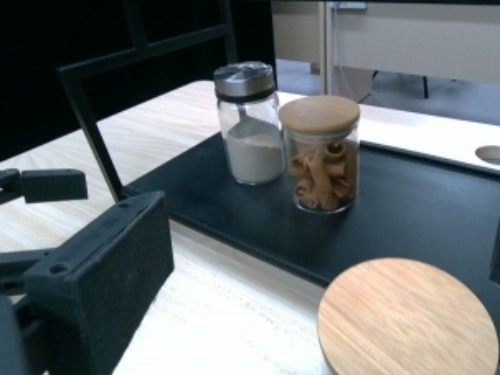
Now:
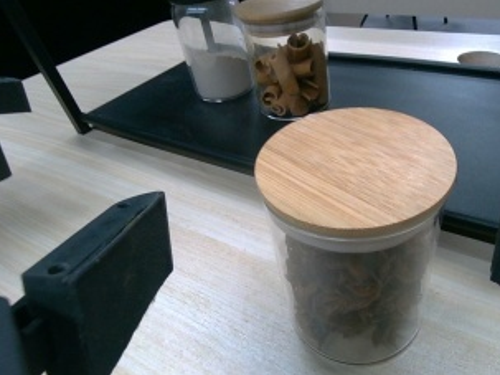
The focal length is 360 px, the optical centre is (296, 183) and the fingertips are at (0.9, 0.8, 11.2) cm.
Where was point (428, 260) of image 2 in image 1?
out of view
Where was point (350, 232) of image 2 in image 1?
out of view
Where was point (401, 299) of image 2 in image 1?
out of view
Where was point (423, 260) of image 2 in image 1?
out of view
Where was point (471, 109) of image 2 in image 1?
[490, 217]
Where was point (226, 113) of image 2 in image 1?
[259, 198]
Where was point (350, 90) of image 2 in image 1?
[374, 183]
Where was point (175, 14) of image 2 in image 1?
[221, 106]
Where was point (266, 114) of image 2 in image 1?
[297, 204]
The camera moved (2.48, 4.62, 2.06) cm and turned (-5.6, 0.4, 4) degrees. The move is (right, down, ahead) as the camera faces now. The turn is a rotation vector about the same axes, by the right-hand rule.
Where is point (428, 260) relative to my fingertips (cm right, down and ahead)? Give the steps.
In image 1: out of view, so can't triangulate
Depth ≈ 13.0 cm
Right of the camera = (x - centre x) * depth / focal length = (428 - 296) * 13.0 / 360 = 4.8 cm
Down from the camera = (y - centre y) * depth / focal length = (260 - 183) * 13.0 / 360 = 2.8 cm
From the fingertips = (right, down, depth) - fingertips = (4.8, 2.8, 13.0) - (0.9, 0.8, 11.2) = (3.9, 2.0, 1.8) cm
If I closed now, would that point be between the fingertips? no
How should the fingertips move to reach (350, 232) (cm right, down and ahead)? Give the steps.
In image 1: out of view, so can't triangulate
Depth ≈ 10.2 cm
Right of the camera = (x - centre x) * depth / focal length = (350 - 296) * 10.2 / 360 = 1.5 cm
Down from the camera = (y - centre y) * depth / focal length = (232 - 183) * 10.2 / 360 = 1.4 cm
From the fingertips = (right, down, depth) - fingertips = (1.5, 1.4, 10.2) - (0.9, 0.8, 11.2) = (0.6, 0.6, -1.0) cm
If I closed now, would that point be between the fingertips? yes
